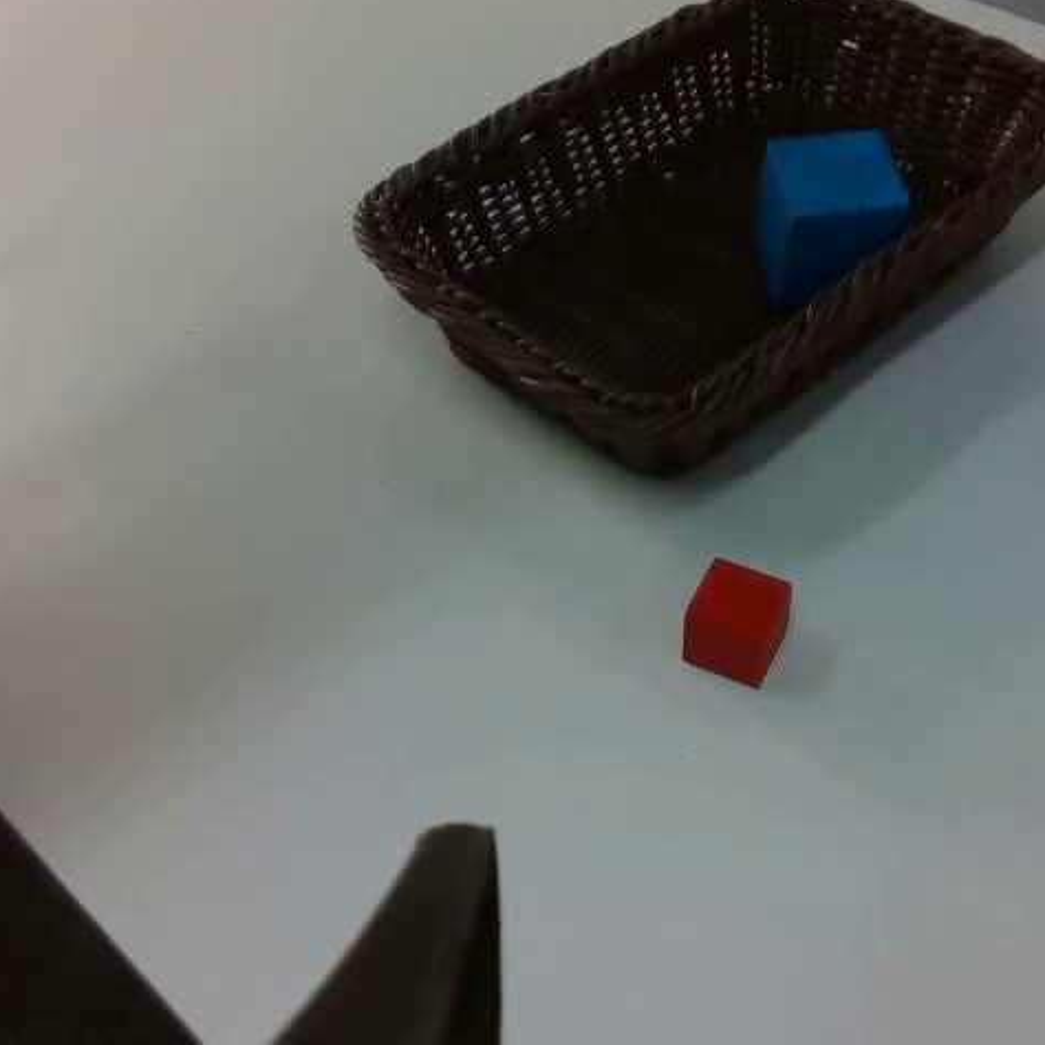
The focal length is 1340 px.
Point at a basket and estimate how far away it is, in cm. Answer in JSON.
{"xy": [512, 274], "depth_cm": 60.6}
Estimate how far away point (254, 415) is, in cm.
57.6
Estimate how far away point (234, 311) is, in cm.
62.3
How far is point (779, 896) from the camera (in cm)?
42.1
